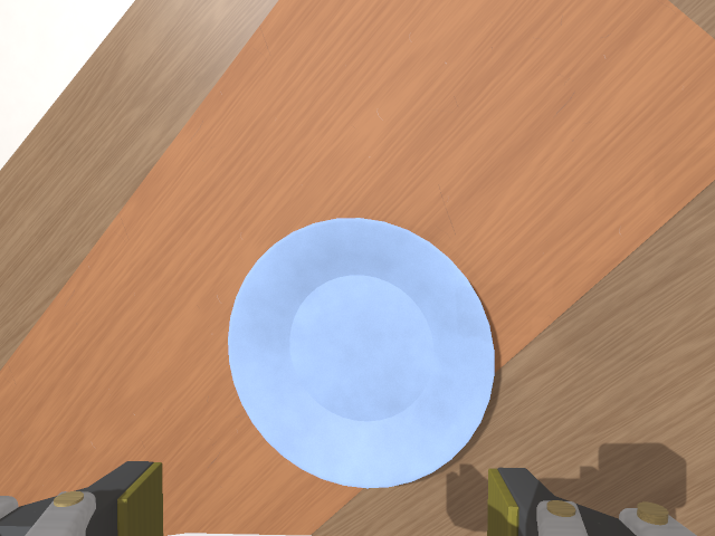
<question>How far to the side of the end effector does point <555, 380> lie? No need to be exact. Write numbers in words.</question>
<answer>Fourteen centimetres right</answer>
<question>In the left-right direction, how far is point <588, 222> from the fingers? No need to be exact. Write numbers in words.</question>
<answer>Fifteen centimetres right</answer>
<question>Relative distance to fingertips: is point <409, 523> or the plate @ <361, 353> closer?</question>
<answer>The plate</answer>
<question>In its own camera frame, must the tool tip rise or drop to point straight at point <588, 222>?</question>
<answer>Up</answer>
<question>Tell me the distance between the camera and point <555, 380>. No need to be exact. Write numbers in words.</question>
<answer>Thirty-six centimetres</answer>
<question>Does the TCP fall short of point <588, 222> after 50 centimetres along its heading?</question>
<answer>Nope</answer>
